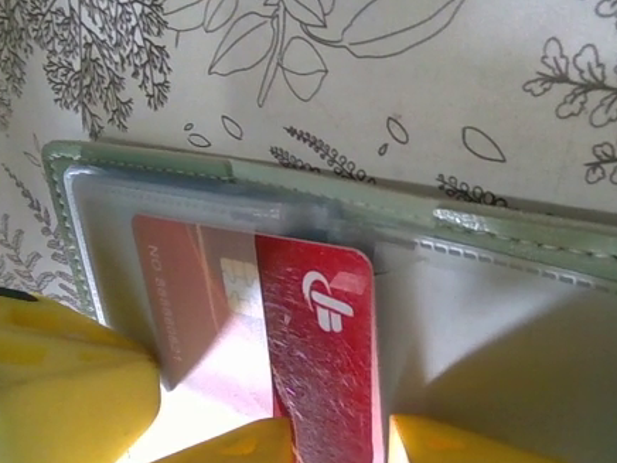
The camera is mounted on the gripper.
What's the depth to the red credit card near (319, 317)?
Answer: 8.9 cm
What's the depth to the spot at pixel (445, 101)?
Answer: 7.6 cm
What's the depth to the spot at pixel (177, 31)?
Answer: 10.3 cm
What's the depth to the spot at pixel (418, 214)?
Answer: 7.9 cm
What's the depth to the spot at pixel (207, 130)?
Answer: 10.7 cm
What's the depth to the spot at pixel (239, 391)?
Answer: 10.8 cm
